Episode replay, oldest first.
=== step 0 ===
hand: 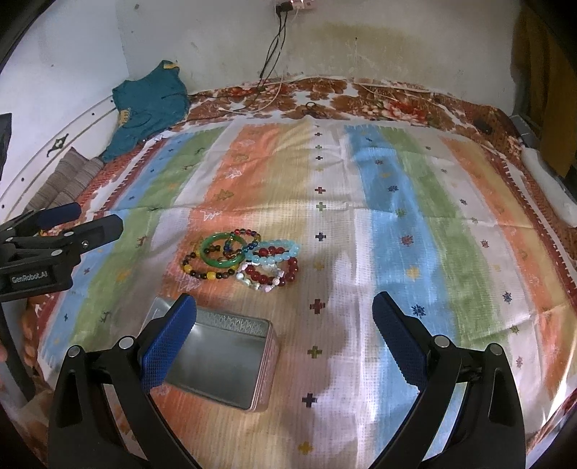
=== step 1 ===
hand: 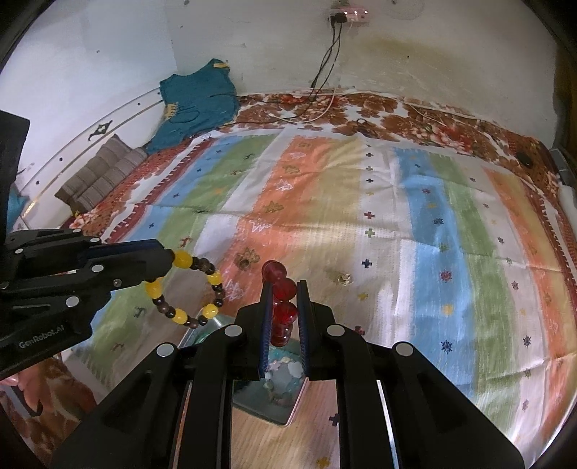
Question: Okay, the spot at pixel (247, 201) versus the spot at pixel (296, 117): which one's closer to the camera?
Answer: spot at pixel (247, 201)

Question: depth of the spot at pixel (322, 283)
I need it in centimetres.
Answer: 31.7

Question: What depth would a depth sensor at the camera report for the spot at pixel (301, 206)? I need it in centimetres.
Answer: 43.2

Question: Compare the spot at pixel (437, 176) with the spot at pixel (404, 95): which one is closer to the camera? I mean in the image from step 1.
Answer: spot at pixel (437, 176)

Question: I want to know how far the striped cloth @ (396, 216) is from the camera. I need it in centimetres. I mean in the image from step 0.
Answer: 34.5

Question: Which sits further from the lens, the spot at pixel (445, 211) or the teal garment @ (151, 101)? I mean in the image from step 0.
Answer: teal garment @ (151, 101)

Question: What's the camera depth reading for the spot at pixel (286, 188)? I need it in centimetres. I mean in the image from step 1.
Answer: 47.4

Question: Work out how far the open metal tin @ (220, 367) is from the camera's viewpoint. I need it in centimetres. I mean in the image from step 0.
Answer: 21.8

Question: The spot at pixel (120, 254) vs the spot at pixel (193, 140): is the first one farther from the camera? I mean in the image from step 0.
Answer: No.

